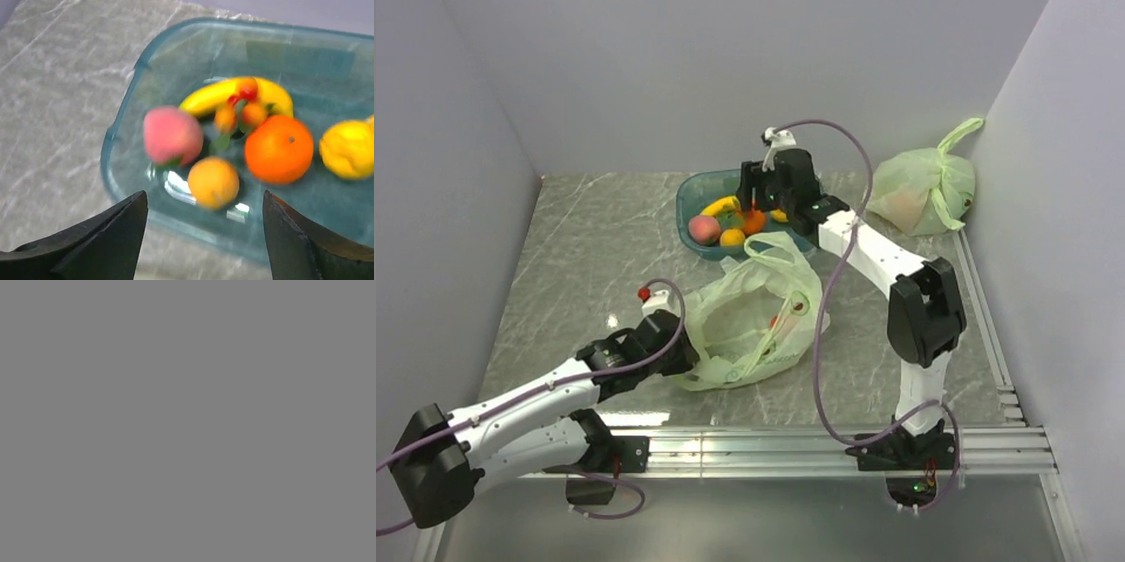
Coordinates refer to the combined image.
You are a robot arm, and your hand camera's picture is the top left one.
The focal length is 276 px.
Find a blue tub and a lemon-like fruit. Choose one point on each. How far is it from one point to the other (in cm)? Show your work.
Blue tub: at (113, 148), depth: about 31.4 cm
Lemon-like fruit: at (351, 147), depth: about 27.8 cm
Gap in the image plane: about 25.5 cm
Depth gap = 31.4 - 27.8 = 3.6 cm
Straight-line distance = sqrt(gap in the image plane^2 + depth gap^2) = sqrt(25.5^2 + 3.6^2) = 25.8 cm
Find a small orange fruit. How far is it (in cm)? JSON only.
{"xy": [214, 181], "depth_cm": 29.9}
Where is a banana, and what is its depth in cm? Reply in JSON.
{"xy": [204, 96], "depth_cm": 34.7}
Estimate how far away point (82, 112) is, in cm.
43.6
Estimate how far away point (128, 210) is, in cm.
11.8
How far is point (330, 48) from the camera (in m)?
0.296
